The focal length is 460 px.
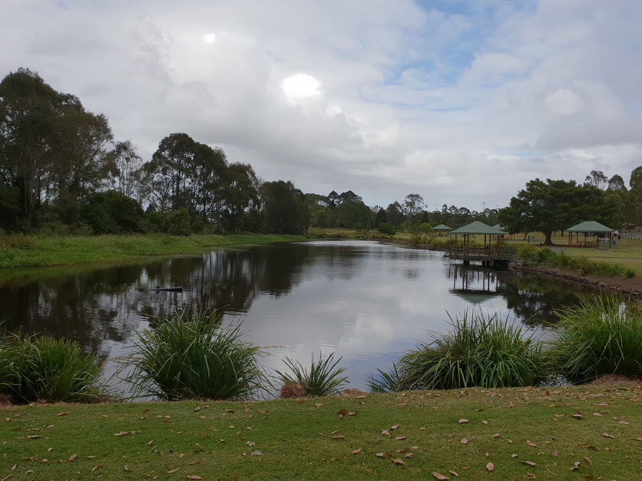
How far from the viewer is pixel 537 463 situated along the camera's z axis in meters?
3.56

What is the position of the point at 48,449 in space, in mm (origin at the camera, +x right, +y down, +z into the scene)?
(-2246, 1724, 3783)

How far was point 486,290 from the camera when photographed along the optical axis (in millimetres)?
23109

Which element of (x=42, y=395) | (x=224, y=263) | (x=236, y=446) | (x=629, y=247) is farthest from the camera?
(x=629, y=247)

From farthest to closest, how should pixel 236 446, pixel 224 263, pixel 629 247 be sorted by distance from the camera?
pixel 629 247, pixel 224 263, pixel 236 446

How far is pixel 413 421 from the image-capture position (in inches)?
179

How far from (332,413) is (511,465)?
188 centimetres

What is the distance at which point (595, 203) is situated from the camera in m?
49.2

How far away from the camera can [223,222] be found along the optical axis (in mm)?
69125

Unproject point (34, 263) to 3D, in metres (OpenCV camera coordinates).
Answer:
(-14.70, 1.18, 23.56)

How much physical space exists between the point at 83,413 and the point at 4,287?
15052 millimetres

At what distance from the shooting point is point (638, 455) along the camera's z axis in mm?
3658

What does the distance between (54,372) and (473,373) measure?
5.87 metres

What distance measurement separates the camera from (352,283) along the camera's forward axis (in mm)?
23422

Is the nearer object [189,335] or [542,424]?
[542,424]

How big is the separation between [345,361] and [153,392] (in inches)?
174

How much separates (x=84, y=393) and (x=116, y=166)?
43662mm

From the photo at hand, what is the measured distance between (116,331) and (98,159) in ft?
117

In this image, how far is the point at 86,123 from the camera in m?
36.7

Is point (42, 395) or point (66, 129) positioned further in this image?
point (66, 129)

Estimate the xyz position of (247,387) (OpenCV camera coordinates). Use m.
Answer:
(-1.02, 2.04, 6.38)

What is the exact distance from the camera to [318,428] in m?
4.35

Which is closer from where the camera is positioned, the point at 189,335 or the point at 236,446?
the point at 236,446
